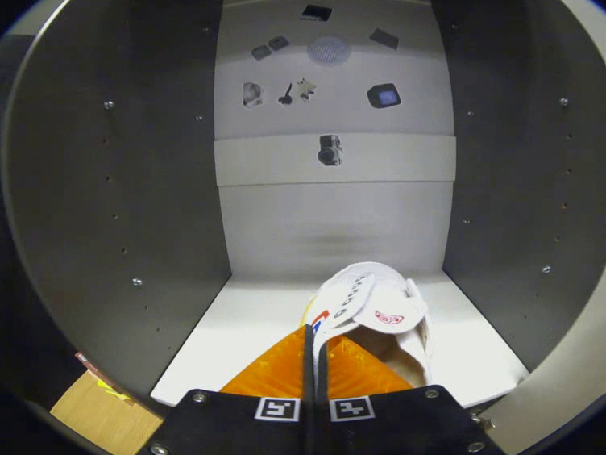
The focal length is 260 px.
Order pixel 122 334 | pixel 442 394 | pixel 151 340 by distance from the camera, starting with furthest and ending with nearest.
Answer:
pixel 151 340
pixel 122 334
pixel 442 394

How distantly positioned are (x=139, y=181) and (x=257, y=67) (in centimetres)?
24.2

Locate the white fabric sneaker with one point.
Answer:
(375, 308)

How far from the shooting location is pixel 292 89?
301mm

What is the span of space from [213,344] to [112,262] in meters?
0.146

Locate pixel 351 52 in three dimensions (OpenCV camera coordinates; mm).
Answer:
(63, -272, 278)

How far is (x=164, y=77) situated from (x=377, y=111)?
0.258m

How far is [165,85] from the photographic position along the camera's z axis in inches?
7.82

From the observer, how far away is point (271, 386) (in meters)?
0.084

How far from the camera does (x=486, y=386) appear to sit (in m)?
0.144

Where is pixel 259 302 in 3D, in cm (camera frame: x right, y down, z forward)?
(-5.6, 11.0, 32.0)

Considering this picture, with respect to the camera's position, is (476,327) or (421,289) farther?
(421,289)

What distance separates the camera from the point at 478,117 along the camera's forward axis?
232 mm

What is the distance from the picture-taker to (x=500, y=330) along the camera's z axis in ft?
0.644

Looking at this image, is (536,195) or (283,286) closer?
(536,195)

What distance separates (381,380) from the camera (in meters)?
0.085

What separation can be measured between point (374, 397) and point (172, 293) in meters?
0.226

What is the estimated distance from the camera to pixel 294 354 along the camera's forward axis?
0.363 ft
